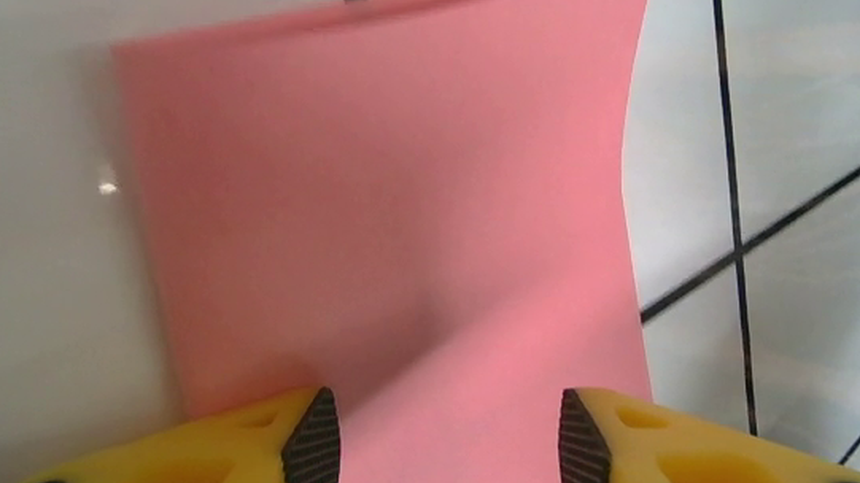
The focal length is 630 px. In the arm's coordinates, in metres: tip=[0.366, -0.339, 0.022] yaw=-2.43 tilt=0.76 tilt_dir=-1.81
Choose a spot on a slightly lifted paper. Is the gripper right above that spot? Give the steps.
Slightly lifted paper: at (410, 200)
Spot straight below the gripper: (400, 391)
Gap right in the picture ≈ 0.002 m
Gap up in the picture ≈ 0.031 m
Picture right, in the arm's axes = (cos(yaw), sin(yaw)) = (cos(-2.43), sin(-2.43)) = (-0.757, -0.653)
Picture up, in the arm's axes = (-sin(yaw), cos(yaw)) = (0.653, -0.757)
Move = gap right · picture right + gap up · picture up = 0.002 · (-0.757, -0.653) + 0.031 · (0.653, -0.757) = (0.019, -0.025) m
Target = tip + move = (0.366, -0.339) + (0.019, -0.025) = (0.385, -0.364) m
Distance to move = √(0.019² + (-0.025)²) = 0.031 m
Lined up (within 0.02 m)? 0.031 ≥ 0.02, so no
